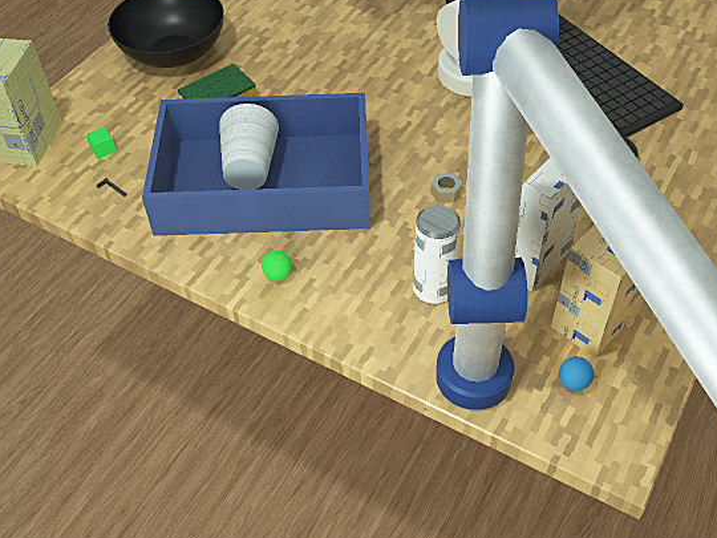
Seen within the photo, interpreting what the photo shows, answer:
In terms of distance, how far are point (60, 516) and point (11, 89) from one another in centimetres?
100.4

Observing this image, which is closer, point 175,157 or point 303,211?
point 303,211

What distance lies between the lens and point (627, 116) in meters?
1.317

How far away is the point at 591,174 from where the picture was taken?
2.133 feet

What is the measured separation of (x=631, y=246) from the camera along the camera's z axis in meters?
0.625

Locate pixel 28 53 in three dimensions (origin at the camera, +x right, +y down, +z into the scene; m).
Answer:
(-0.471, -0.307, 1.240)

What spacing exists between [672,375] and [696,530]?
89.9 cm

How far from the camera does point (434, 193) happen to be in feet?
4.051

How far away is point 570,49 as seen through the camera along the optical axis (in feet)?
4.666

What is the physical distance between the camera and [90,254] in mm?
2297

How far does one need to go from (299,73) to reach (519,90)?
78.1 cm

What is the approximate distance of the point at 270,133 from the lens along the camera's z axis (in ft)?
4.075

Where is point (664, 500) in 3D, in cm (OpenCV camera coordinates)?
(63.4, 47.8, 183.3)

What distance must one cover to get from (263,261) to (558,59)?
1.782 ft

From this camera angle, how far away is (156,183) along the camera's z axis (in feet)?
3.914
